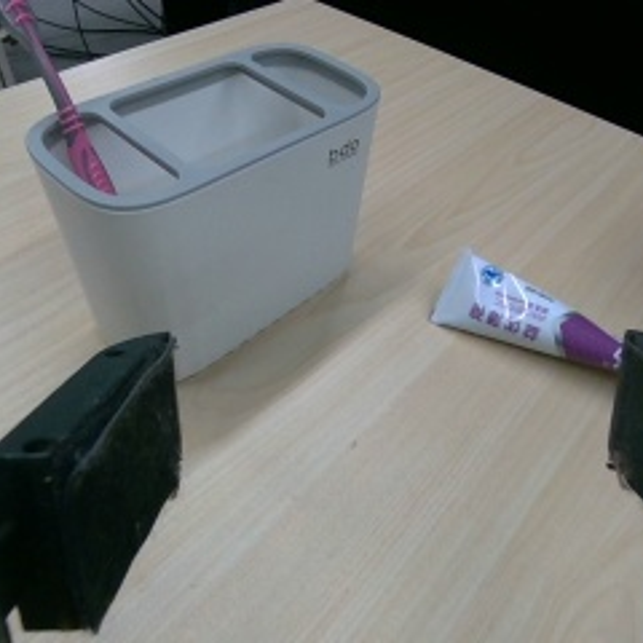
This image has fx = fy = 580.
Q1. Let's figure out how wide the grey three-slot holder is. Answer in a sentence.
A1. The span of the grey three-slot holder from edge to edge is 5.7 inches.

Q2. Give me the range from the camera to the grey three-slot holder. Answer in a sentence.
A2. The distance between the camera and the grey three-slot holder comes out to 9.1 inches.

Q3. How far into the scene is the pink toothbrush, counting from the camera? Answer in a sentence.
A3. The distance from the camera to the pink toothbrush is 9.3 inches.

